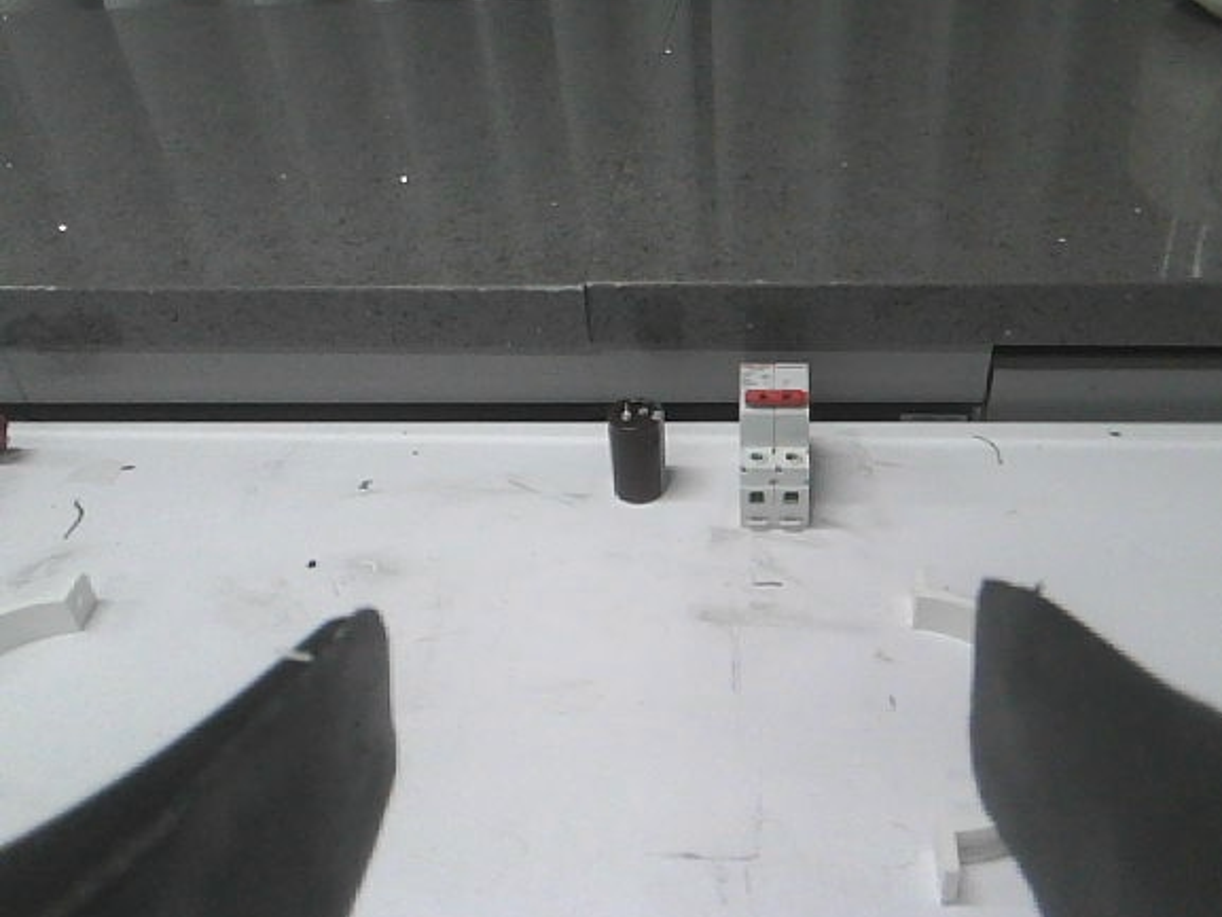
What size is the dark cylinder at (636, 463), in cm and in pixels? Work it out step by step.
True size: about 5.8 cm
Endpoints: (636, 399), (636, 502)
Size in the image = 502 - 399 = 103 px
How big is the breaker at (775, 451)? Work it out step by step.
True size: about 8.3 cm
Endpoints: (775, 365), (775, 526)
Size in the image = 526 - 365 = 161 px
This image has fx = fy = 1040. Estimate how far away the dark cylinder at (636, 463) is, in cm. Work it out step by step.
Depth = focal length * true size / size in the image = 1040 * 5.8 / 103 = 58.6 cm
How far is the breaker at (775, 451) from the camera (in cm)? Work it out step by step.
Depth = focal length * true size / size in the image = 1040 * 8.3 / 161 = 53.6 cm
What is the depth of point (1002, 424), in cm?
60.5
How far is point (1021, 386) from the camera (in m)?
0.598
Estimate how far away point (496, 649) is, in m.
0.485
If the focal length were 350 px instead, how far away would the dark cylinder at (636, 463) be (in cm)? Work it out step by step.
Depth = focal length * true size / size in the image = 350 * 5.8 / 103 = 19.7 cm
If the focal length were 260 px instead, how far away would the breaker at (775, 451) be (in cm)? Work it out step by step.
Depth = focal length * true size / size in the image = 260 * 8.3 / 161 = 13.4 cm
